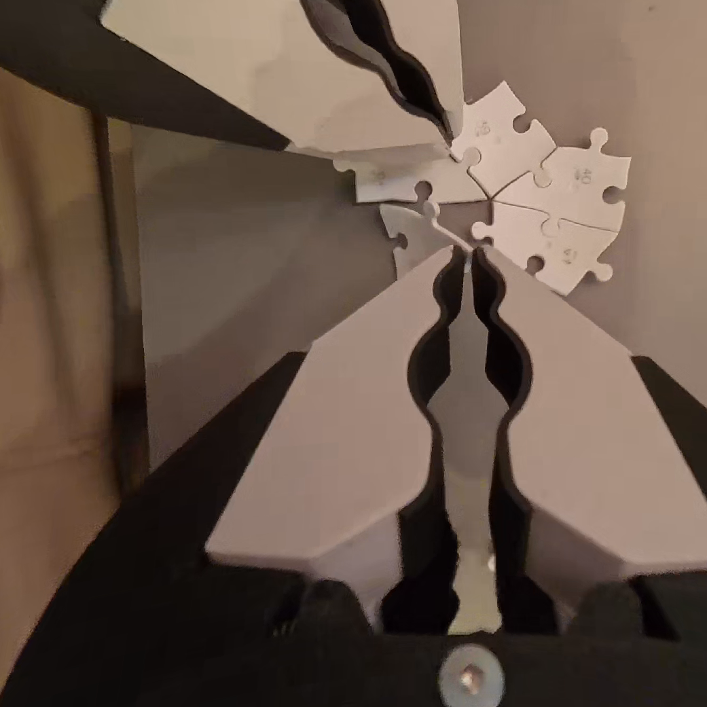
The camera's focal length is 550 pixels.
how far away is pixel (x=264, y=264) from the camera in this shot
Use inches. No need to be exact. 7
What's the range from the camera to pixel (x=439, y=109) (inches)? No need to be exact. 5
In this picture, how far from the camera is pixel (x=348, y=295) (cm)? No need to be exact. 18
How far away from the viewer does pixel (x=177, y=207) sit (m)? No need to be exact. 0.19
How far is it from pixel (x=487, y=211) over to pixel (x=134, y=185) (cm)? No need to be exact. 11
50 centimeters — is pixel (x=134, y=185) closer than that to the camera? Yes
